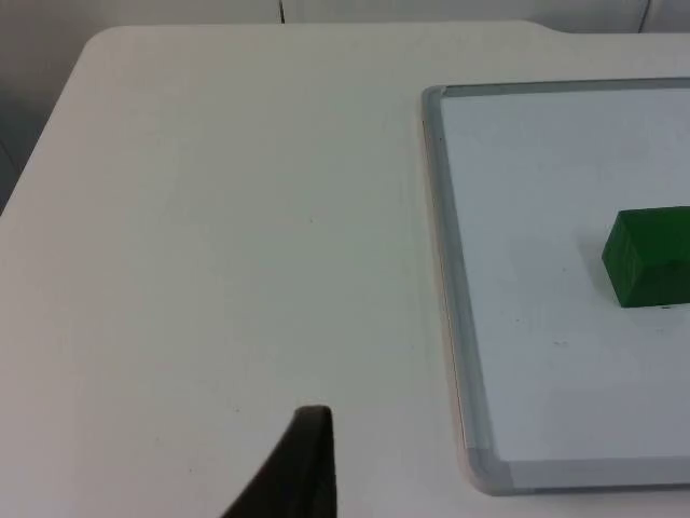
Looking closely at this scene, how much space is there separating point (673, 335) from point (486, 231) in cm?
14.8

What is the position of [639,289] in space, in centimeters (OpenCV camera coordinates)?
(19.1, 1.2, 43.9)

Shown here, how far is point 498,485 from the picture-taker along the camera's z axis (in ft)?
1.26

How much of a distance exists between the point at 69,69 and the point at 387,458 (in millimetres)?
599

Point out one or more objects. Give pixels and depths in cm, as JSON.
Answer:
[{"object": "green cube", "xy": [649, 258], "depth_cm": 42.1}, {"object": "cream table", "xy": [217, 216], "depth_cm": 53.0}]

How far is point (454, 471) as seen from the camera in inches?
15.38

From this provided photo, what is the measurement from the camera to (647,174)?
1.797ft

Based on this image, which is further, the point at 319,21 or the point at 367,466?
the point at 319,21

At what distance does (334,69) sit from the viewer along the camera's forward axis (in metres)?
0.66

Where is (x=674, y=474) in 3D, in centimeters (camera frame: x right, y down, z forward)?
(18.8, 11.7, 38.6)

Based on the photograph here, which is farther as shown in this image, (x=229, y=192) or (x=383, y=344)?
(x=229, y=192)

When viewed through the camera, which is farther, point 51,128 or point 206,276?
point 51,128

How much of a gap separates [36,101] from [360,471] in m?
0.63

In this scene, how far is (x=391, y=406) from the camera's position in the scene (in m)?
0.42

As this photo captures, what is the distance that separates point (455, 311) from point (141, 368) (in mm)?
216

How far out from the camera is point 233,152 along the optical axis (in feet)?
1.90

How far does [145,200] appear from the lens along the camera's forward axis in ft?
1.78

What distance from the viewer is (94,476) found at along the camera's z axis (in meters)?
0.39
